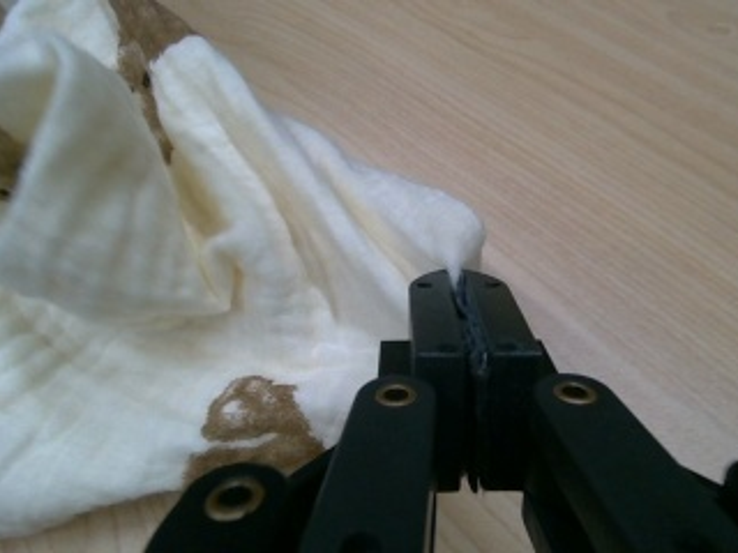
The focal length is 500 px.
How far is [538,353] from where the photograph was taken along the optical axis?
0.07m

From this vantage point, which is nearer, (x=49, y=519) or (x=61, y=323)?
(x=49, y=519)

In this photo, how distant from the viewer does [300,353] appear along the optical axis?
0.13 metres

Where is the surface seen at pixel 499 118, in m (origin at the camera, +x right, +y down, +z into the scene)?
(0.052, -0.063, 0.195)

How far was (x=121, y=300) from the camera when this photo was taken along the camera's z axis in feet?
0.43

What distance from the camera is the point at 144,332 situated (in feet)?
0.46

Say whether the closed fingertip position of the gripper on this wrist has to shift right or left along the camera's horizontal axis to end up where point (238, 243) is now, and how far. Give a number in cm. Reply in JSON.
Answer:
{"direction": "left", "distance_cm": 5.3}

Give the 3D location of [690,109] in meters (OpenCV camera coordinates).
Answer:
(0.127, -0.066, 0.187)

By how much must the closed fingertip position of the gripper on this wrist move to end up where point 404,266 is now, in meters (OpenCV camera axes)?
(-0.009, -0.009, 0.019)

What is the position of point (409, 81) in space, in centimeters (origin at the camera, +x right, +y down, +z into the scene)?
(1.8, -8.3, 21.3)

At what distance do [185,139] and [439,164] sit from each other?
0.09 meters

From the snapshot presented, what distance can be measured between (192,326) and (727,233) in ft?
0.56

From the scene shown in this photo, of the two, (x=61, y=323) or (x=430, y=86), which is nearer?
(x=61, y=323)

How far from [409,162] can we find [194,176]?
0.08 m

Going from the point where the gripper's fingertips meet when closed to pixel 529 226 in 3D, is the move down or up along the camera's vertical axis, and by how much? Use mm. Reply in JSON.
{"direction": "up", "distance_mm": 23}

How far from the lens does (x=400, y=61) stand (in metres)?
0.22

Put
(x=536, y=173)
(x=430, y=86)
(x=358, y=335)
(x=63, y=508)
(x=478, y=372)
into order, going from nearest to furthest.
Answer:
1. (x=478, y=372)
2. (x=63, y=508)
3. (x=358, y=335)
4. (x=536, y=173)
5. (x=430, y=86)

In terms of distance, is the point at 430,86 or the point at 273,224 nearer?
the point at 273,224

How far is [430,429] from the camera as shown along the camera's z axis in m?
0.06

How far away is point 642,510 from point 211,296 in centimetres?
11.7

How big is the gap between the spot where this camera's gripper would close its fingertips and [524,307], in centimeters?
4.9

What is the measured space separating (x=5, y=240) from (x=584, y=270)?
0.15 metres

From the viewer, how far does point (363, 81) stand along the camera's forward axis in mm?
217

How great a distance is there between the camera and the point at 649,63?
204 millimetres

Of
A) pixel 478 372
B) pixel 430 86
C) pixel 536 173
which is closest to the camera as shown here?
pixel 478 372

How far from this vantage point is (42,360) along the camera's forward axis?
135mm

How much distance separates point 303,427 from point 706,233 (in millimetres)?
142
